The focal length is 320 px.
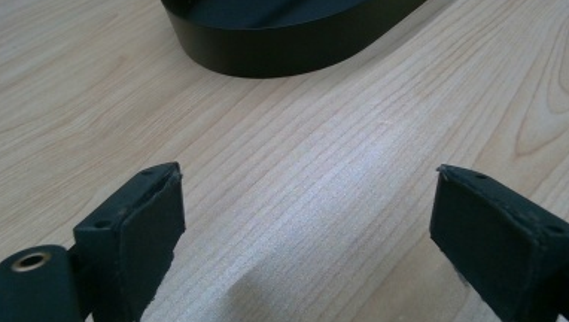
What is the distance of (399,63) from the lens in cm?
17.7

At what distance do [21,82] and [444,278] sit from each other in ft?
0.896

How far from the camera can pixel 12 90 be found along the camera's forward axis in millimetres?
210

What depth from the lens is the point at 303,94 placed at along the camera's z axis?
17.2 cm

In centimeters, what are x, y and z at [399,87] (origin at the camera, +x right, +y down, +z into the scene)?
(5.9, -3.8, 16.6)

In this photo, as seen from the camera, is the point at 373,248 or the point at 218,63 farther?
the point at 218,63

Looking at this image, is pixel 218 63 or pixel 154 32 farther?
pixel 154 32

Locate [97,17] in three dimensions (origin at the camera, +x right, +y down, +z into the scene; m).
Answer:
(-0.154, -0.118, 0.258)

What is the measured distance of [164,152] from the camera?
159mm

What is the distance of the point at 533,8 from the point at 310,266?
19.8 centimetres

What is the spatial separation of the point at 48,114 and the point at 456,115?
226mm

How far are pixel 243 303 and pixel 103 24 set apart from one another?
24.5cm

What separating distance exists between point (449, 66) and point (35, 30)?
31.0 centimetres

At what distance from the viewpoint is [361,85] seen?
0.559 ft

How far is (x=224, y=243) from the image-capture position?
0.127 m

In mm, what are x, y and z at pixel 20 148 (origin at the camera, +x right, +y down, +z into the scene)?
(-149, -7, 175)

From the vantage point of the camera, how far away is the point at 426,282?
0.360 ft

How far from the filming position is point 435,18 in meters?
0.196

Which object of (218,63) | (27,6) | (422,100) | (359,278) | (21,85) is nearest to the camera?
(359,278)

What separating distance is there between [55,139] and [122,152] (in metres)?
0.047

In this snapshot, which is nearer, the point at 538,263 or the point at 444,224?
the point at 538,263

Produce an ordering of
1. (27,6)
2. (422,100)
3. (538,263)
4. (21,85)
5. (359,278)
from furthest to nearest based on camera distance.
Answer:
(27,6)
(21,85)
(422,100)
(359,278)
(538,263)

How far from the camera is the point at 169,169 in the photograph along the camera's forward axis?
0.275 feet
